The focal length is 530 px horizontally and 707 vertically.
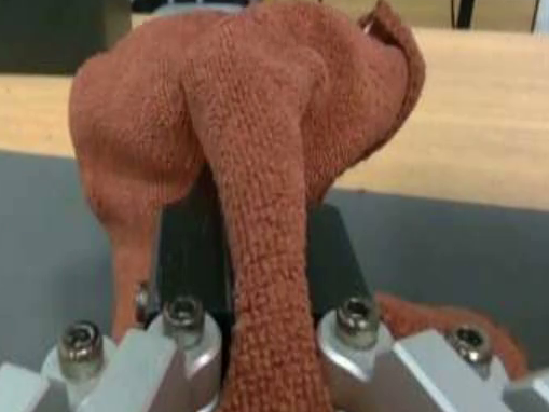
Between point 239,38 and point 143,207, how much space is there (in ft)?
0.142

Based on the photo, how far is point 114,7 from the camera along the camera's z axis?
480 mm

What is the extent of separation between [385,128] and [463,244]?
0.173m

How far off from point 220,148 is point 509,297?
0.225 m

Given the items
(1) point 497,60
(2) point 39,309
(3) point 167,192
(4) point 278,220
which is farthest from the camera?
(1) point 497,60

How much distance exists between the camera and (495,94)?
1.533 ft

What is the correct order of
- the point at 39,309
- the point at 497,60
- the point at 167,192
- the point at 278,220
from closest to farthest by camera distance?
1. the point at 278,220
2. the point at 167,192
3. the point at 39,309
4. the point at 497,60

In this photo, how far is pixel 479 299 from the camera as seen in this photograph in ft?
0.958

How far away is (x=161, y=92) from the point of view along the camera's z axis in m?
0.141

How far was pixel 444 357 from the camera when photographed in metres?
0.082

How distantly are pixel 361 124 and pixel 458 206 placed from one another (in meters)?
0.208

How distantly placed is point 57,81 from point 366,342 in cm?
43.1

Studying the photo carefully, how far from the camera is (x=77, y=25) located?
1.459 ft

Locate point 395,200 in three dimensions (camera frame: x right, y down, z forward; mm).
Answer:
(74, -3, 349)

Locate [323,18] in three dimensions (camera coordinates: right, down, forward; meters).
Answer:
(0.014, -0.043, 0.162)

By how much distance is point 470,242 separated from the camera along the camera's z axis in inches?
12.76

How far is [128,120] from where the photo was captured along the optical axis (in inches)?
5.65

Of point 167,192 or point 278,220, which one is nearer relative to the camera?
point 278,220

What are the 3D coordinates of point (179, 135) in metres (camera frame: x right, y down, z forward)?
(-0.026, -0.014, 0.137)

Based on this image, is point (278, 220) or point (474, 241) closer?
point (278, 220)

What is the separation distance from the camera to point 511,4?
259.3 cm

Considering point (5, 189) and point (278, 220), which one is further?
point (5, 189)

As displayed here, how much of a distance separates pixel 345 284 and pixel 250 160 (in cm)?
2.7
